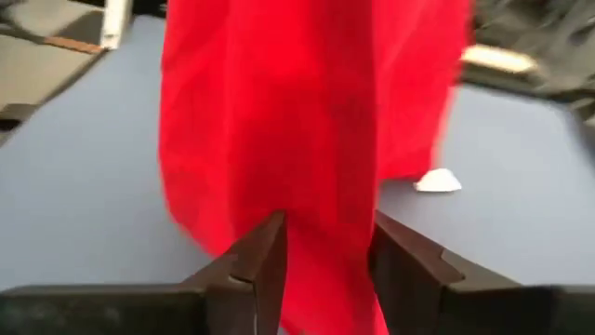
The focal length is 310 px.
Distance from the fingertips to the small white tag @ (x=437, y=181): 27.5 cm.
